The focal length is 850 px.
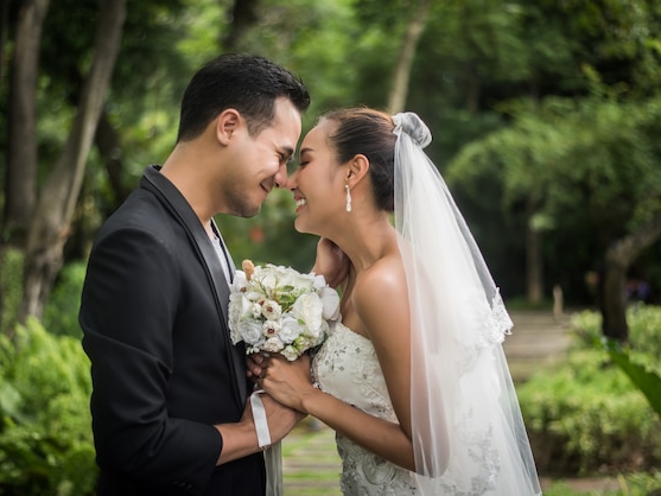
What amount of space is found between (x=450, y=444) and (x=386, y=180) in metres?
0.92

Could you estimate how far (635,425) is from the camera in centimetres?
720

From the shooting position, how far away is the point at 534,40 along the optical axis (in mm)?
23427

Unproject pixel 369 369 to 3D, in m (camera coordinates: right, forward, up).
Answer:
(0.13, 2.89, -0.41)

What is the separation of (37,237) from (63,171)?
2.09 ft

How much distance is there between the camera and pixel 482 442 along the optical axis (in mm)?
2881

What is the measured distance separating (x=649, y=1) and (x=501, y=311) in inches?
222

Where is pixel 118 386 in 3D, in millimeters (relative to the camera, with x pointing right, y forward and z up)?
(-534, 2136, -347)

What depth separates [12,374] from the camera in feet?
21.0

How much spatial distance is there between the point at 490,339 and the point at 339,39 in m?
19.6

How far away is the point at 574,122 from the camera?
1809 centimetres

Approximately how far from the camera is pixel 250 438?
97.9 inches

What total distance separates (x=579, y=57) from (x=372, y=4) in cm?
916

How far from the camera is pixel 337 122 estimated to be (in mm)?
2958

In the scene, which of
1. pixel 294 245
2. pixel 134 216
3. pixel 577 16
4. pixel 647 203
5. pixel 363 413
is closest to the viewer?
pixel 134 216

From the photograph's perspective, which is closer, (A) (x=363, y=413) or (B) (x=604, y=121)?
(A) (x=363, y=413)

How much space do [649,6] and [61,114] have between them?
10619 mm

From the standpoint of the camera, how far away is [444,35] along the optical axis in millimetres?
22068

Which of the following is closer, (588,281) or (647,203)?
(647,203)

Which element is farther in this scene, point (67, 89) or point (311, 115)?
point (311, 115)

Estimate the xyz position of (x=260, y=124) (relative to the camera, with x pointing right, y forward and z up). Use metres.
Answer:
(-0.21, 2.59, 0.38)

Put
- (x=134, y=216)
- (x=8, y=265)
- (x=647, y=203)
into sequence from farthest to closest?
(x=647, y=203) → (x=8, y=265) → (x=134, y=216)

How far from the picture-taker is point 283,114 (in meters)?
2.64
